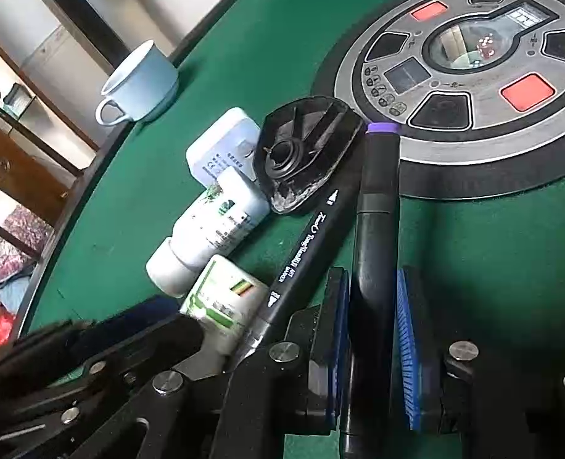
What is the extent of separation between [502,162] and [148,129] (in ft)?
1.197

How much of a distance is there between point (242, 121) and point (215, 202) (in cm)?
5.2

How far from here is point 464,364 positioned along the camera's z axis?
2.83 inches

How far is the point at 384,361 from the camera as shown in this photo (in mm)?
111

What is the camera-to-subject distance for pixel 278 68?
30.2 cm

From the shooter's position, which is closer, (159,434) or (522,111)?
(159,434)

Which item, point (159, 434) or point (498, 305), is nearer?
point (159, 434)

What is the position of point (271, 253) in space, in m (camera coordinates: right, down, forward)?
(-0.006, 0.012, 0.199)

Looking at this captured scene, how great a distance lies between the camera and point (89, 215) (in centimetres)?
38.2

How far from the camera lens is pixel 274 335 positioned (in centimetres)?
16.0

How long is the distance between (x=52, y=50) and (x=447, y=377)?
199.7 centimetres

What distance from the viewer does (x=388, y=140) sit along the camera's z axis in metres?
0.128

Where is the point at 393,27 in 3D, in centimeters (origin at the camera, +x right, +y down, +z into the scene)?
(7.7, -14.8, 24.0)

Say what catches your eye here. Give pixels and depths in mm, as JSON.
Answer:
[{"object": "round grey control dial", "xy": [481, 81], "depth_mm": 171}]

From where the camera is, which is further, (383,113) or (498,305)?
(383,113)

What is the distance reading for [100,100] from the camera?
65.60 inches

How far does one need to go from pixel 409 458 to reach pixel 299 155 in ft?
0.473

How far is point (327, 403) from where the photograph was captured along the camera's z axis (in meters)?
0.073
